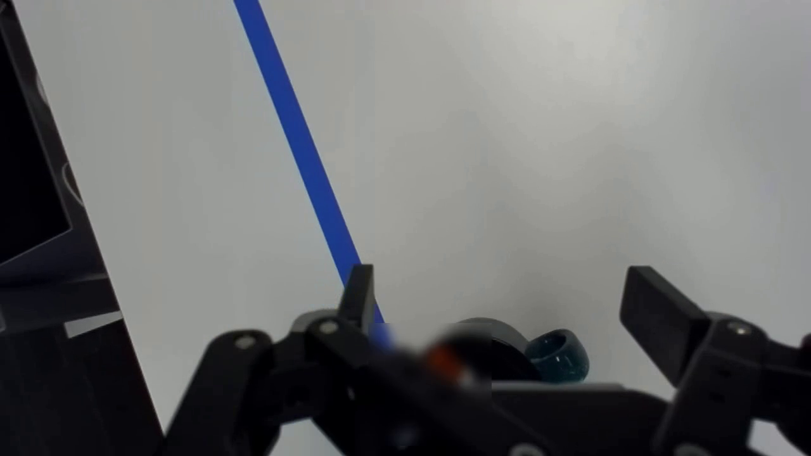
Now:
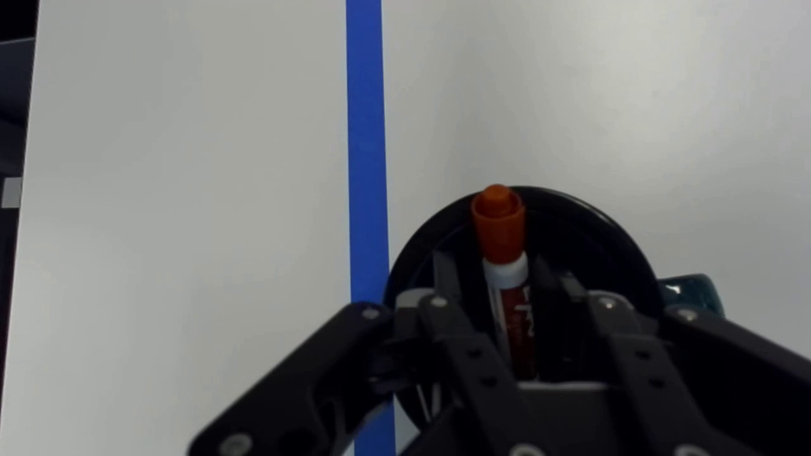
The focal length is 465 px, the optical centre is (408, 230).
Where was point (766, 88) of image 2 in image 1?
[592, 179]
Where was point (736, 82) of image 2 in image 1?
[572, 180]
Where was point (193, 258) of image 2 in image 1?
hidden
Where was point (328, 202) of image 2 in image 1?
hidden
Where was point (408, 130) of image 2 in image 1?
[377, 270]
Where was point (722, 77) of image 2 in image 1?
[563, 179]
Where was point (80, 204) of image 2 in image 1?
[181, 382]
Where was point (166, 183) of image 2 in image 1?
hidden
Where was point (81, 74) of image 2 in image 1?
[144, 293]
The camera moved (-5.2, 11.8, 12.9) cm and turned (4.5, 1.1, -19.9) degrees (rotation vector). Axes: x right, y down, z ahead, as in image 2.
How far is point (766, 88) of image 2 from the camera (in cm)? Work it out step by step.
In image 1: (592, 179)
Lens distortion: small
Corrected for the turn = (592, 179) rotated by (-4.5, -1.1, 19.9) degrees = (582, 279)
Disparity in y = 279 - 88 = 191 px
Pixels from centre = 279 - 230 = 49 px
Depth = (focal length * move down - pixels from centre * move ahead) / disparity = (465 * 11.8 - 49 * 12.9) / 191 = (5487 - 632.1) / 191 = 4854.9 / 191 = 25.4 cm
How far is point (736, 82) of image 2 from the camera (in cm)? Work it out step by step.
In image 1: (572, 180)
Lens distortion: small
Corrected for the turn = (572, 180) rotated by (-4.5, -1.1, 19.9) degrees = (563, 273)
Disparity in y = 273 - 82 = 191 px
Pixels from centre = 273 - 230 = 43 px
Depth = (focal length * move down - pixels from centre * move ahead) / disparity = (465 * 11.8 - 43 * 12.9) / 191 = (5487 - 554.7) / 191 = 4932.3 / 191 = 25.8 cm
